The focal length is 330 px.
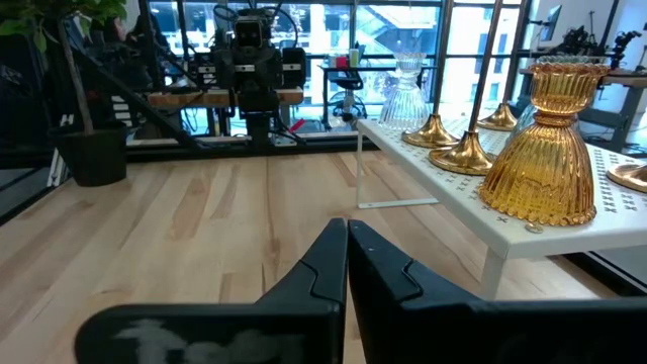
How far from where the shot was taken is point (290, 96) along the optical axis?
57.4cm

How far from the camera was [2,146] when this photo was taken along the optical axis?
70.8cm

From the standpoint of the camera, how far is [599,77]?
0.590 feet

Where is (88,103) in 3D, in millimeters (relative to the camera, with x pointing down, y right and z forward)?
(-155, -463, 640)

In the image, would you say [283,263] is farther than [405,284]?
Yes

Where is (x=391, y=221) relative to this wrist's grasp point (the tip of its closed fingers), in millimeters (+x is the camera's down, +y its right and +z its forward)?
(40, 90, 364)

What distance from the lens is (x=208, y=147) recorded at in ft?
2.408

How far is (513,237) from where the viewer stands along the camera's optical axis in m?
0.182

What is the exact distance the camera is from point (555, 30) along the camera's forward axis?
3.235 meters

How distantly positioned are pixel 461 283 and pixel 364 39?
341.4 centimetres

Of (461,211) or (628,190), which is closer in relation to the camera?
(461,211)

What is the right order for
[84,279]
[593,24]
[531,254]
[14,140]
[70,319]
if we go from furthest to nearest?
[593,24], [14,140], [84,279], [70,319], [531,254]

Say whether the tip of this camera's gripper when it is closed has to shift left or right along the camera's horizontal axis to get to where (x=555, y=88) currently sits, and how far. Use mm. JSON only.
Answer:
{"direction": "right", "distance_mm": 124}

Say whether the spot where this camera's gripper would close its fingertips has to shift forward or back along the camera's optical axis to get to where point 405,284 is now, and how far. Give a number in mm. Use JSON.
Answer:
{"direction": "back", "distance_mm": 46}

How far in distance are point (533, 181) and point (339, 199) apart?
1.170ft

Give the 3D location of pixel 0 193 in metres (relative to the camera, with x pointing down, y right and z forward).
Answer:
(0.020, -0.553, 0.555)

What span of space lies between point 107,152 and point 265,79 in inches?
12.50

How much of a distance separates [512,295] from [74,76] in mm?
752

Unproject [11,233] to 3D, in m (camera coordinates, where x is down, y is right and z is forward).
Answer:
(0.070, -0.425, 0.442)

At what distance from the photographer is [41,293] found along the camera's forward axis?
1.098 ft

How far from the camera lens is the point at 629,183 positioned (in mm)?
250

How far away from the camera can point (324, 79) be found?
3.255 metres

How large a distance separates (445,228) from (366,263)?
416 millimetres

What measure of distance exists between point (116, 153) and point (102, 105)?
0.147 metres

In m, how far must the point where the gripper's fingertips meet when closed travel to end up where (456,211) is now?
0.143

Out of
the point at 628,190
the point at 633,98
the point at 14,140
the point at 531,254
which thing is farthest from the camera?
the point at 633,98

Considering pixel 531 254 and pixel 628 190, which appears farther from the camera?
pixel 628 190
